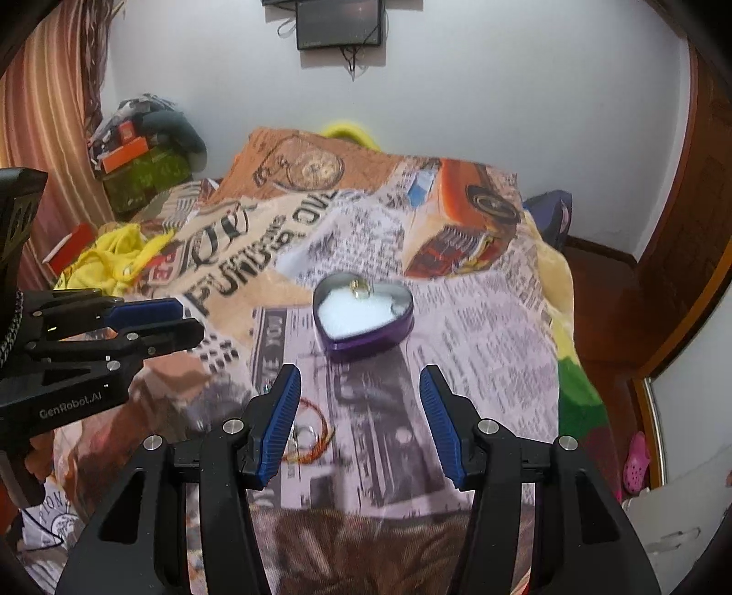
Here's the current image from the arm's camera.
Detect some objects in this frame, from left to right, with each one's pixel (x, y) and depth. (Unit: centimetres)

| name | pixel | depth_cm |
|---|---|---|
| gold ring | [360, 288] | 30.6 |
| purple heart-shaped box | [365, 343] | 24.8 |

